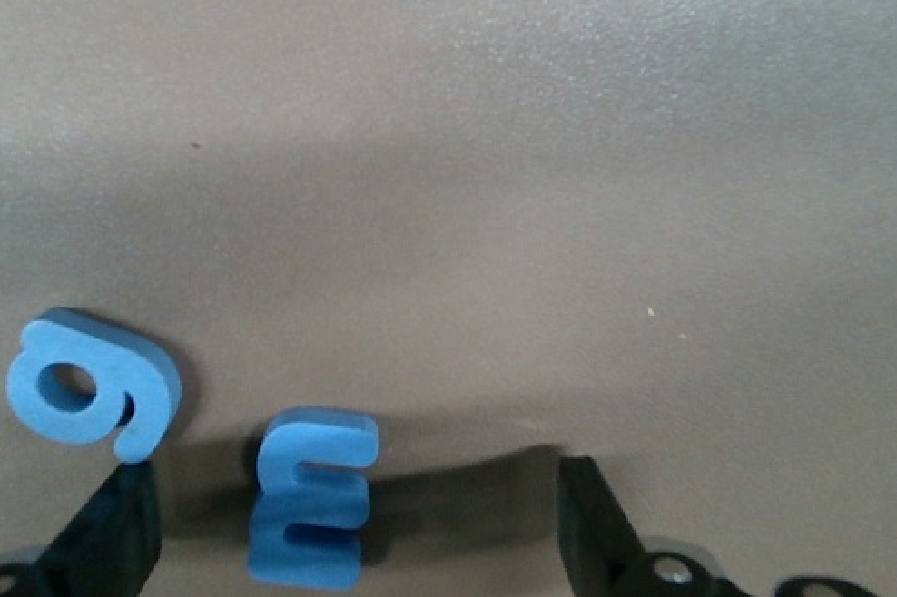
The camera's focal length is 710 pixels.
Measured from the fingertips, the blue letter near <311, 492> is 0.8 in away.
